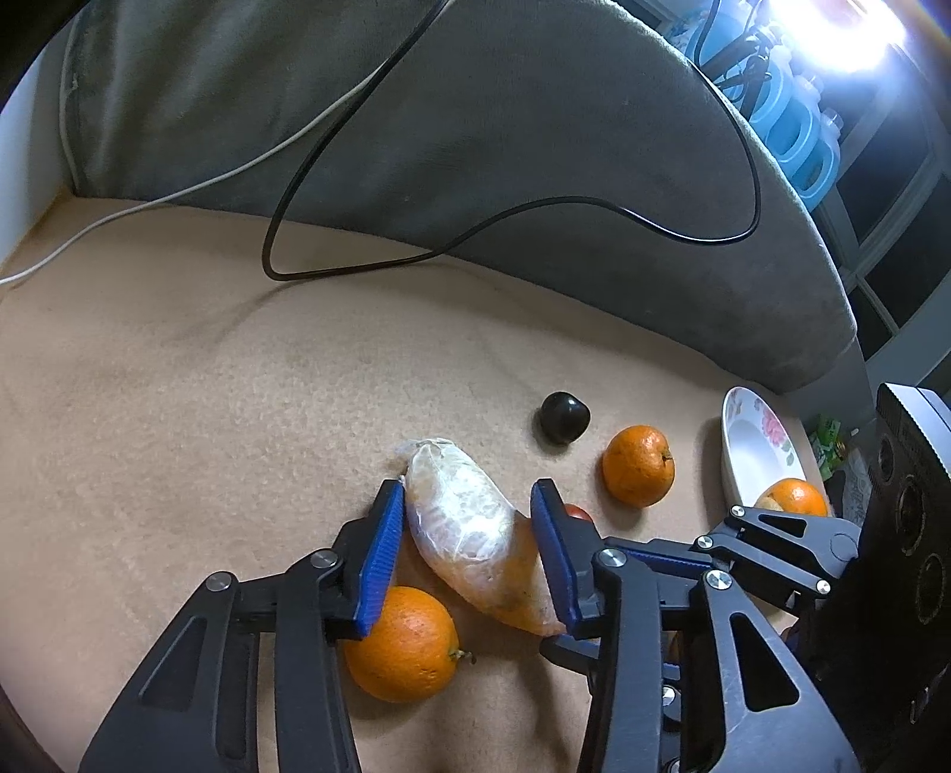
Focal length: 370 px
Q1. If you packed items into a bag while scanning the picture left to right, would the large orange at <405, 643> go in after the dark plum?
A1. no

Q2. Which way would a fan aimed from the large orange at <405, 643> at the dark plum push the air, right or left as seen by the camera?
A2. right

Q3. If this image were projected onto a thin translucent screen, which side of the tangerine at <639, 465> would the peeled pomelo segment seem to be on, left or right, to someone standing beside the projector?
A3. left

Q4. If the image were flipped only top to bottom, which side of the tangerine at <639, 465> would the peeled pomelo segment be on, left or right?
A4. left

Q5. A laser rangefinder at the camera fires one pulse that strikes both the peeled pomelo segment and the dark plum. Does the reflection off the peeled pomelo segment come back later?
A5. no

